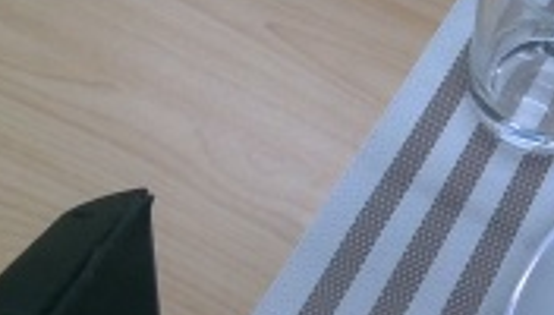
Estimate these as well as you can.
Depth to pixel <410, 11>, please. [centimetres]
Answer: Roughly 31.4 cm from the viewpoint.
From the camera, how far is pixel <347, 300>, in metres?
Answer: Pixel <347, 300> sits about 0.252 m away.
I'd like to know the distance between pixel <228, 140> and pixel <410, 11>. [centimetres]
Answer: Approximately 10.4 cm.
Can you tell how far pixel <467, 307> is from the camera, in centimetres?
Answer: Depth: 24.5 cm.
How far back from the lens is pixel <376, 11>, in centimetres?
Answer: I'd estimate 31.6 cm.
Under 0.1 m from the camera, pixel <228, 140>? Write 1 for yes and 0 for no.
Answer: 0
